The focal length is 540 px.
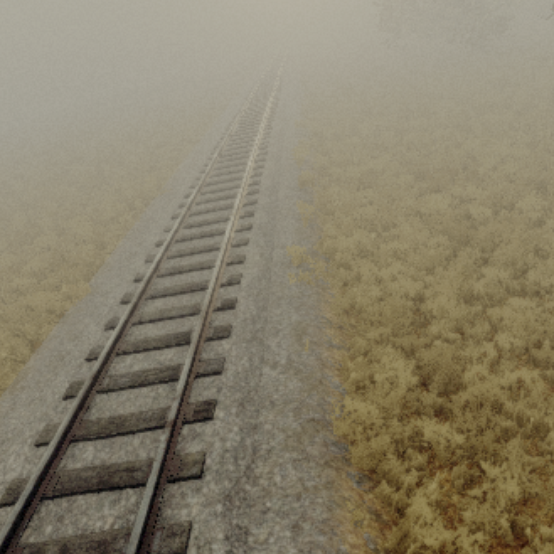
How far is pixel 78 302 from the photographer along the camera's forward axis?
40.4 ft

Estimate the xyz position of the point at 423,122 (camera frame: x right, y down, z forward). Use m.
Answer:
(5.79, -5.86, 22.28)

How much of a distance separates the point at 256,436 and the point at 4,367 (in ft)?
20.7

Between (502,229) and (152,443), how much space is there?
8.36m

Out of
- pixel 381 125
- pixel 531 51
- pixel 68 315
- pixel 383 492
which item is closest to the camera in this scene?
pixel 383 492

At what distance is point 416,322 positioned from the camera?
30.4ft

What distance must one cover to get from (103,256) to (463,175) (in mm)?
10247

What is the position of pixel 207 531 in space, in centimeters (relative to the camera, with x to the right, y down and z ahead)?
(-71, 262, 521)

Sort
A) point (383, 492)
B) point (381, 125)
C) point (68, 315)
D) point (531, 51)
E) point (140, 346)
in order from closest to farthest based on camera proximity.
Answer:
point (383, 492)
point (140, 346)
point (68, 315)
point (381, 125)
point (531, 51)

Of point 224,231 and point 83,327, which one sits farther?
point 224,231

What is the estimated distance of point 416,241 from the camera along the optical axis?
12188 mm

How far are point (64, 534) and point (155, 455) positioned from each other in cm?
136

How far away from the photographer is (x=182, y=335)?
9.23 m

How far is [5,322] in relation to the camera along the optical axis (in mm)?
12832

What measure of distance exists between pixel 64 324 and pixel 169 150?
18.7m

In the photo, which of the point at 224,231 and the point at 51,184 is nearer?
the point at 224,231

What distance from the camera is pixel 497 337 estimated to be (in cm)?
790

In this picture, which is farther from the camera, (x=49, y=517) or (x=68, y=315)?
(x=68, y=315)

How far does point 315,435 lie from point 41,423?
4091 mm

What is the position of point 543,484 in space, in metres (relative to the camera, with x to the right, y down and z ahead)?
(2.82, 2.18, 5.28)

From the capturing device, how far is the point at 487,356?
779 centimetres
